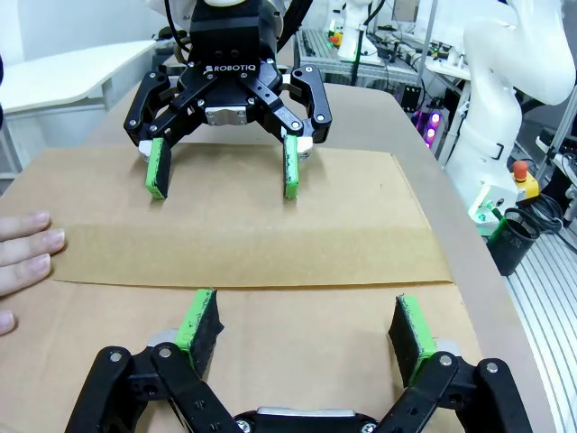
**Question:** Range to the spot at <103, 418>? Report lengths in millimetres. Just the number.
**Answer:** 64

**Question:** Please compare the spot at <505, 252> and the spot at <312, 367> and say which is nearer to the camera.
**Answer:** spot at <312, 367>

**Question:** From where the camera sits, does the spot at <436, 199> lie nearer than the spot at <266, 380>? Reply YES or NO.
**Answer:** NO

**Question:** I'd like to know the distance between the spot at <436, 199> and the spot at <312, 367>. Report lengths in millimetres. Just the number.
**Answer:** 341

